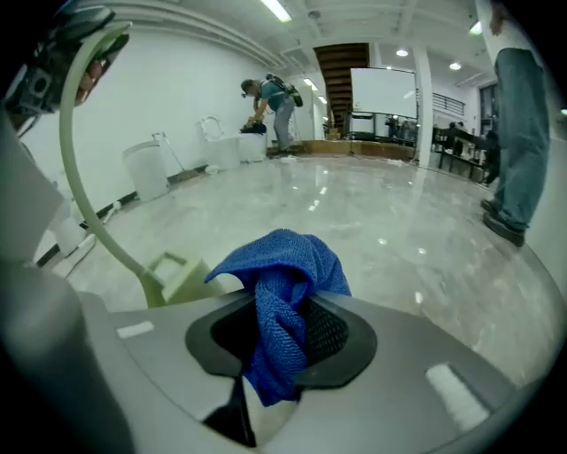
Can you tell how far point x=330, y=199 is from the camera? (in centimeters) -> 50.3cm
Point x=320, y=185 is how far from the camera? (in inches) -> 26.3in
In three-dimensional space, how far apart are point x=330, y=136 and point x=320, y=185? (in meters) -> 4.013m
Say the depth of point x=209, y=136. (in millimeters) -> 1461mm
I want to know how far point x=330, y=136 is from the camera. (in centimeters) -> 361.5cm
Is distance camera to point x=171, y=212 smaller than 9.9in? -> No
